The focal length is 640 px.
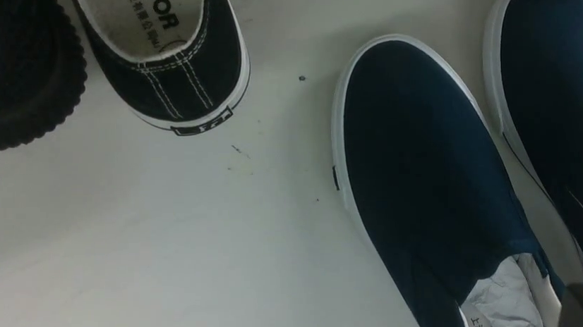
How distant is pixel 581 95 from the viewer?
347 millimetres

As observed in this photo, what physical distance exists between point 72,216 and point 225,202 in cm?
9.6

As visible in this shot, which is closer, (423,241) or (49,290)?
(423,241)

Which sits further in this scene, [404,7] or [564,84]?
[404,7]

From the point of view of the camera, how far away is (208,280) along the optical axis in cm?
40.4

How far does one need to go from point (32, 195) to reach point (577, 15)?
0.358 m

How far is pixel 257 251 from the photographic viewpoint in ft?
1.335

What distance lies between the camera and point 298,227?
409mm

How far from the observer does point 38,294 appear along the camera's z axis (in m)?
0.409

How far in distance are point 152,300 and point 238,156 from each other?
10.5 centimetres

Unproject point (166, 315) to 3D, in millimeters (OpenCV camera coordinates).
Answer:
(-76, 93, 400)

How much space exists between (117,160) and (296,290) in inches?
5.75

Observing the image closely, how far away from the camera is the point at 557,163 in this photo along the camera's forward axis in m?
0.358

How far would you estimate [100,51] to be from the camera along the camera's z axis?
0.298 metres

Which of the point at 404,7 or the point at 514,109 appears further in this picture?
the point at 404,7

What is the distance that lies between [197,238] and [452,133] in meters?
0.173

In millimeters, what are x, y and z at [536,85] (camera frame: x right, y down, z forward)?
(145, -46, 367)

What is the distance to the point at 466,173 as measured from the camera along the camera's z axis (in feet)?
1.148

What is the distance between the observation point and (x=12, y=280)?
413 millimetres

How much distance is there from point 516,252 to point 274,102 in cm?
19.2

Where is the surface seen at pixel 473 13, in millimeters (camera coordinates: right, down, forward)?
(130, -107, 446)
